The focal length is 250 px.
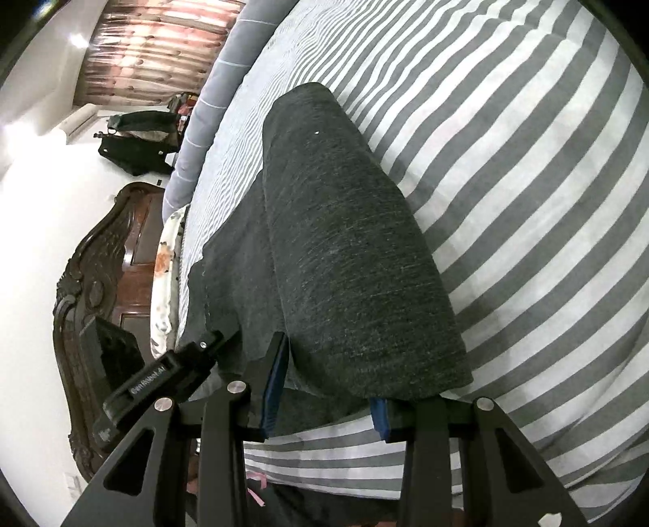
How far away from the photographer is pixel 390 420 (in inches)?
2.39

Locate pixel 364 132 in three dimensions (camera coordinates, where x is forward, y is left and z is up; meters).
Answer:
(0.130, -0.026, 0.085)

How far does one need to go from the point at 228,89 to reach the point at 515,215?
103.0cm

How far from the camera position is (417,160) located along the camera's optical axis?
0.099 m

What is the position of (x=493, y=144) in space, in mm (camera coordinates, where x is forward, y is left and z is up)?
(72, -69, 52)

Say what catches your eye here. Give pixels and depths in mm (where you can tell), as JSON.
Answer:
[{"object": "floral pillow", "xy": [166, 259], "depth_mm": 834}, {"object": "folded pants", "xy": [348, 251]}, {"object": "carved wooden headboard", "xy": [97, 264]}]

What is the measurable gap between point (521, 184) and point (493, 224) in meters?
0.020

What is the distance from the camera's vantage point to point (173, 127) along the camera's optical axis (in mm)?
1724

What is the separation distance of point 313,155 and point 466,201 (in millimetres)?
75

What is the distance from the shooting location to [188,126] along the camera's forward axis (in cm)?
82.4

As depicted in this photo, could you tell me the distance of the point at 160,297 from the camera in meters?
0.736

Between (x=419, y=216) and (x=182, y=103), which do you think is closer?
(x=419, y=216)

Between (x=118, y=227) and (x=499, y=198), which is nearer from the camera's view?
(x=499, y=198)

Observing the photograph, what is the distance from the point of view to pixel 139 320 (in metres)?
1.014

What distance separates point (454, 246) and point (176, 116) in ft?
8.520

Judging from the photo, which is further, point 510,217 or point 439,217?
point 439,217

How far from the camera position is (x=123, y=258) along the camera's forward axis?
1.159m

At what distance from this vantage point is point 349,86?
0.145m
